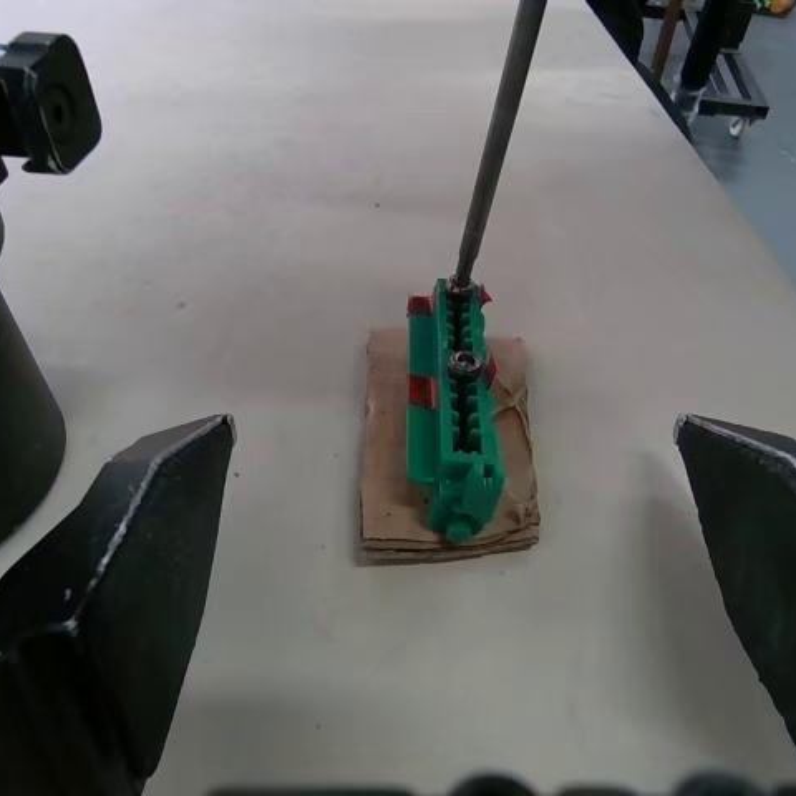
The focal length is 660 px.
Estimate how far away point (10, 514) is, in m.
0.097
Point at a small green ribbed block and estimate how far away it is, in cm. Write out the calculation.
Location: (451, 438)
Edge pixels: (407, 414), (495, 409)
Size in the image = sqrt((495 - 407)^2 + (414 - 409)^2) = 88 px
Physical size ≈ 1.4 cm
Distance = focal length * physical size / size in the image = 660 * 1.4 / 88 = 10.5 cm
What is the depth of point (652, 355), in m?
0.130
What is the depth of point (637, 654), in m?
0.088
